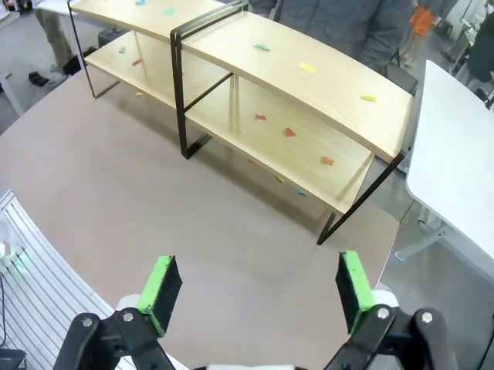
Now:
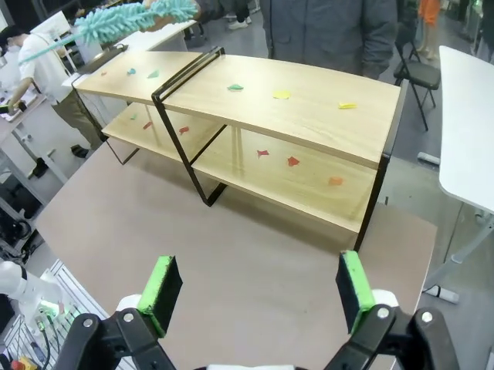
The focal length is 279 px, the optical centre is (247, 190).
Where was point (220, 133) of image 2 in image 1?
[217, 87]
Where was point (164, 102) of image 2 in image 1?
[182, 42]
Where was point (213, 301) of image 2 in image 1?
[183, 258]
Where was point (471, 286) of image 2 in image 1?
[404, 283]
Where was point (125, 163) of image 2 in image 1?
[98, 97]
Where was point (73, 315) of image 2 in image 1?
[20, 258]
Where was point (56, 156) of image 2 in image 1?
[12, 81]
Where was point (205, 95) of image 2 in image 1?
[229, 47]
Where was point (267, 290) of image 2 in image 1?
[239, 253]
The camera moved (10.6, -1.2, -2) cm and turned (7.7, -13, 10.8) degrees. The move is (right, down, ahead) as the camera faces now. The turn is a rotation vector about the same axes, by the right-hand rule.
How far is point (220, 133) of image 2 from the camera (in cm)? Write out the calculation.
Match in image 1: (217, 87)
Lens distortion: too large to triangulate
Estimated depth ≈ 68.8 cm
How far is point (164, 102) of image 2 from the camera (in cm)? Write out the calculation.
Match in image 1: (182, 42)
Lens distortion: too large to triangulate
Estimated depth ≈ 49.3 cm
